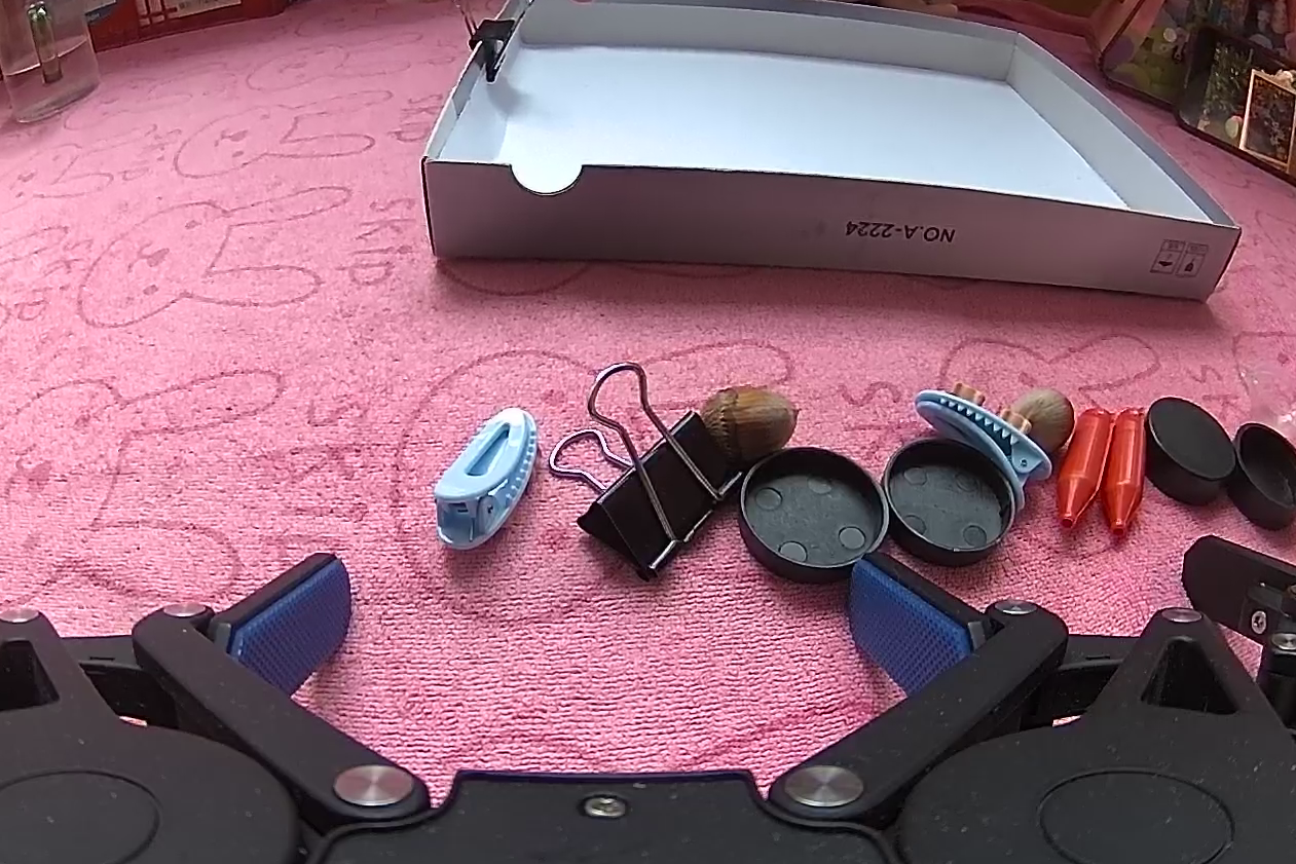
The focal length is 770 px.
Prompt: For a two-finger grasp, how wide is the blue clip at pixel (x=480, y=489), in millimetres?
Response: 16

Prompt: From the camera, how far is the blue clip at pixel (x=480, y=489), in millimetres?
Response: 154

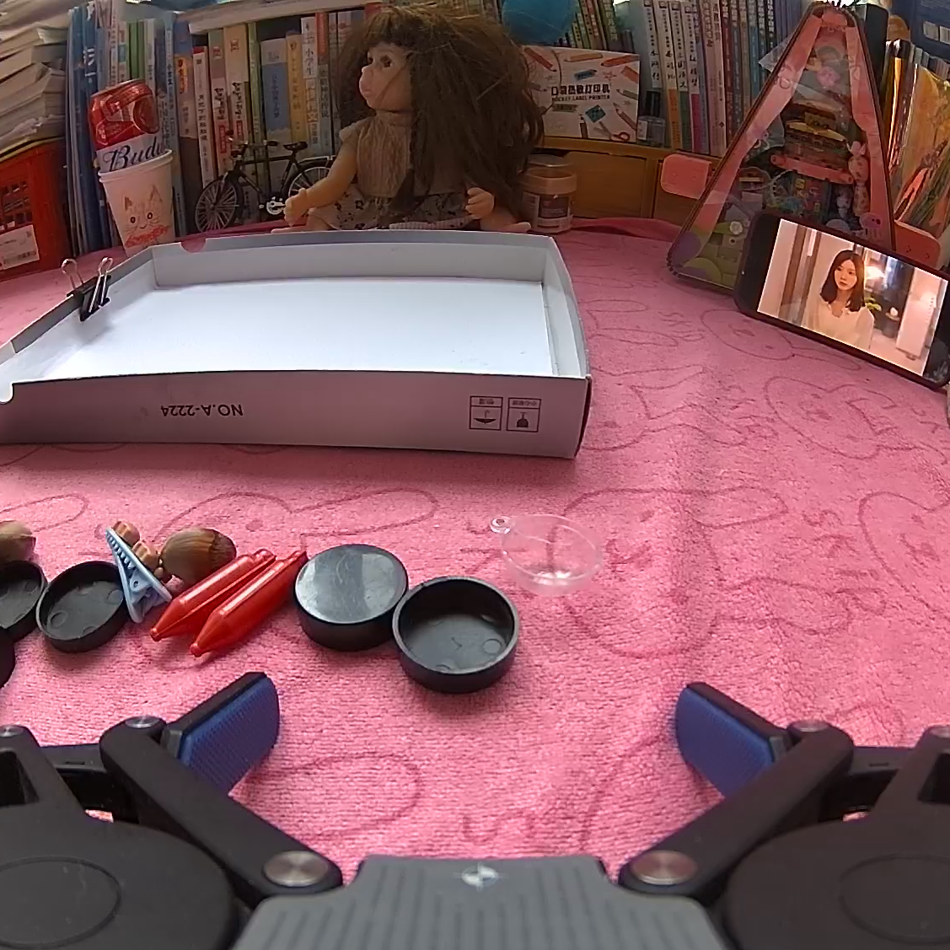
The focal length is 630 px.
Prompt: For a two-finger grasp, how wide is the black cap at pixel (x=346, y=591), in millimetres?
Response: 30

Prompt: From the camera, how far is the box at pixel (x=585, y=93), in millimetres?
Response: 492

